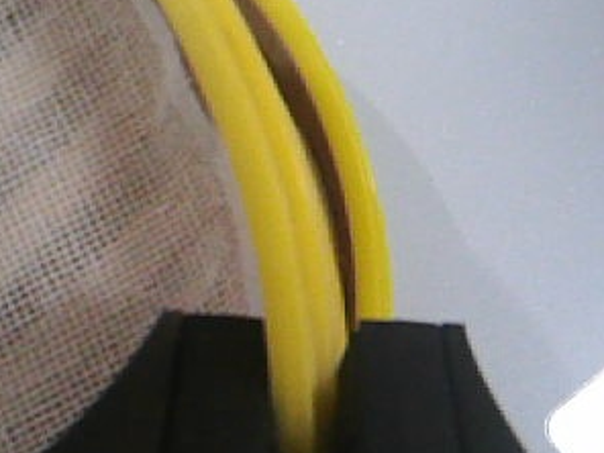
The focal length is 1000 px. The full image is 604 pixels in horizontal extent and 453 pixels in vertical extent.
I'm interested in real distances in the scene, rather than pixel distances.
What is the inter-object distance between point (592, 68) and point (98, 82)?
0.166 metres

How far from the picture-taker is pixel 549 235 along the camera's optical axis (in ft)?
0.868

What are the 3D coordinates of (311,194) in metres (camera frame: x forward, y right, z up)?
(0.109, 0.001, 0.003)

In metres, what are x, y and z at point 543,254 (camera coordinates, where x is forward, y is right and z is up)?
(0.264, 0.064, -0.007)

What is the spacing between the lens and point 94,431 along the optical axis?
0.089 meters

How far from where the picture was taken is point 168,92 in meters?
0.145

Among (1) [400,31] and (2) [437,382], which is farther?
(1) [400,31]

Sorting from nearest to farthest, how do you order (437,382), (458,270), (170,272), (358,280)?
(437,382)
(170,272)
(358,280)
(458,270)

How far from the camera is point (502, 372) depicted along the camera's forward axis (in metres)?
0.260

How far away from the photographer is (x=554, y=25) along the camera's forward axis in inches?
10.71

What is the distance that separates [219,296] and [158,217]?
0.049ft

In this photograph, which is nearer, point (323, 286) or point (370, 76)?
point (323, 286)

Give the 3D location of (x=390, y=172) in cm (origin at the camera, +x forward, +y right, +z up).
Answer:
(26.4, 2.4, 1.4)

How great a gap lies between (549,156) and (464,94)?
0.028 m

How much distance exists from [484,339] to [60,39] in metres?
0.150

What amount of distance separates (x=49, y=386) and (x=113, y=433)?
0.202 feet

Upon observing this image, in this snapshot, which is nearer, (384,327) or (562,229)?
(384,327)

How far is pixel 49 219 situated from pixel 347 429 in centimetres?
7.0

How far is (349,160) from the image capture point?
7.52 inches

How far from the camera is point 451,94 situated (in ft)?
0.879

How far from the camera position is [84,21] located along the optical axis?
149 millimetres

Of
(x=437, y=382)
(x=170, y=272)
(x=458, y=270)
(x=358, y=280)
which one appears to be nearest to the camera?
(x=437, y=382)

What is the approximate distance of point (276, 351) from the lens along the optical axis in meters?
0.104
